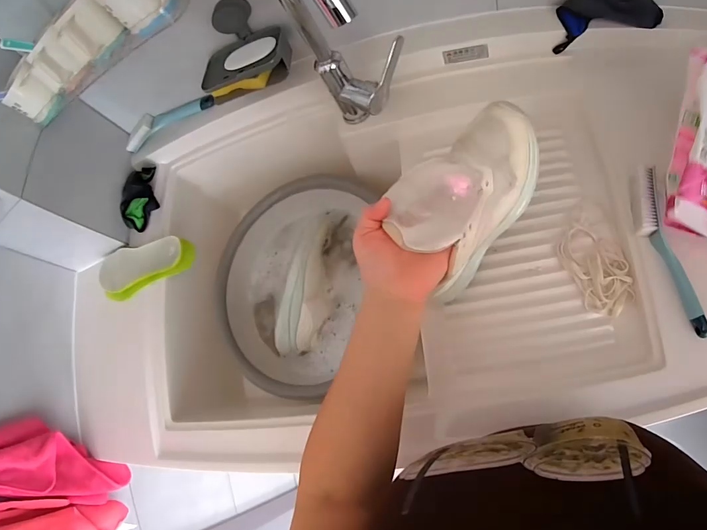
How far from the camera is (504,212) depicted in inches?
15.75

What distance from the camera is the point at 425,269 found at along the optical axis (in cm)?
38.1

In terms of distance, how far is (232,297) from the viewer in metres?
0.79

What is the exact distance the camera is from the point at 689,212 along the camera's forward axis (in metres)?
0.33

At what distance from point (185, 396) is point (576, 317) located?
0.62 meters

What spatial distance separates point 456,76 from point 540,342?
415 millimetres

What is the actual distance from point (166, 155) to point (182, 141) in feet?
0.15

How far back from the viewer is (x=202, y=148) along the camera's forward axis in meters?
0.70

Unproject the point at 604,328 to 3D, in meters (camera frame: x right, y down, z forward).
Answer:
(0.300, 0.075, 0.420)

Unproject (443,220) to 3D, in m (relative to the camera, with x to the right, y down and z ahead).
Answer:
(0.086, -0.043, 0.385)

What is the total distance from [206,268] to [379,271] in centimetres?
44.4

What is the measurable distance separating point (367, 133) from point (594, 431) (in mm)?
537

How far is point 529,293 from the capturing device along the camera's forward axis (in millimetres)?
469

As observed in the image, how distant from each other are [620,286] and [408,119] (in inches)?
15.60

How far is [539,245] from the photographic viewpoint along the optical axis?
482 mm

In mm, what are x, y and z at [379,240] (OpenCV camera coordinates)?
(24, -24, 392)

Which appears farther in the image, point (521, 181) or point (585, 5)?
point (585, 5)

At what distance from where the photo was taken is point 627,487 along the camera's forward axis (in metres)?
0.17

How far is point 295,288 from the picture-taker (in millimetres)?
701
